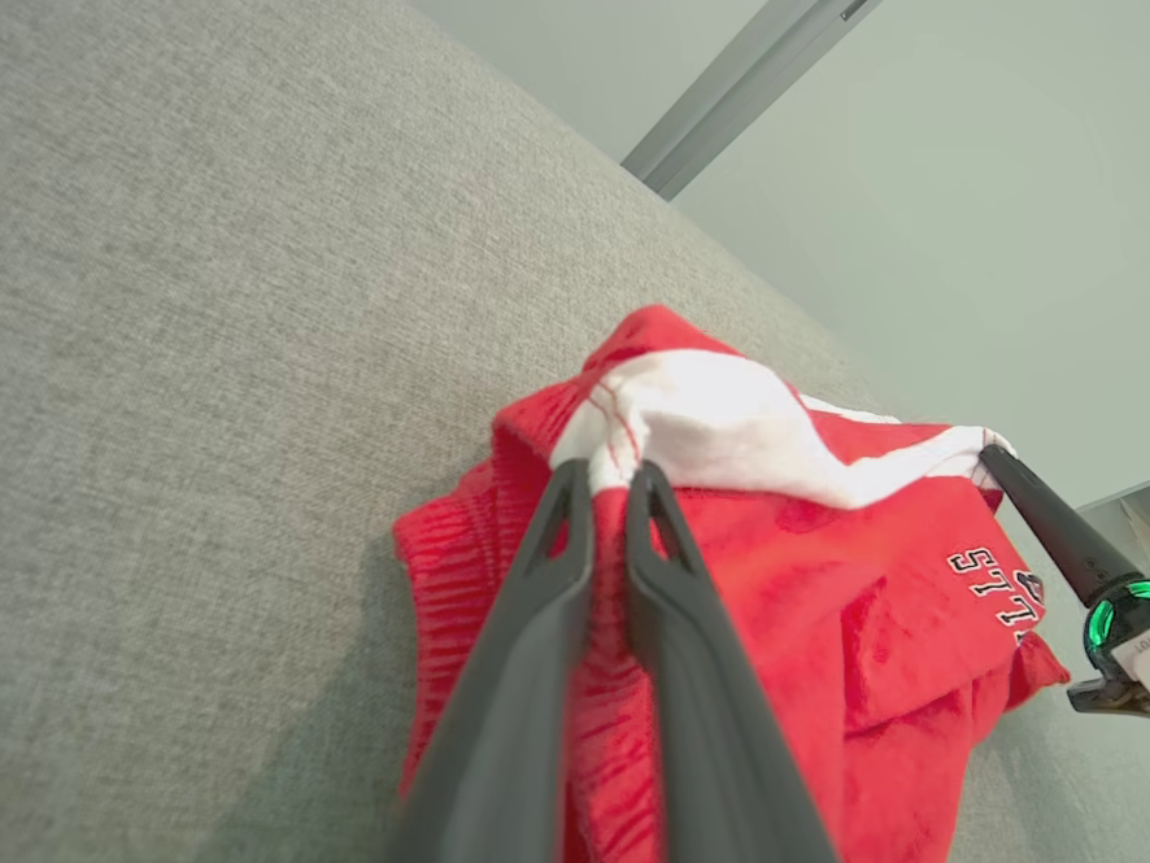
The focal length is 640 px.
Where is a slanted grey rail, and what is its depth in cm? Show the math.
Location: (746, 78)
Endpoints: (721, 51), (771, 104)
Apparent size = √((771 - 721)² + (104 - 51)²) = 73 px
Actual size ≈ 6.8 cm
Depth = focal length · actual size / apparent size = 640 · 6.8 / 73 = 59.6 cm
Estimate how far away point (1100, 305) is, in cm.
76.5
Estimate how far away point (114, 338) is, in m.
0.11
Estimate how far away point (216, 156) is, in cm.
14.7
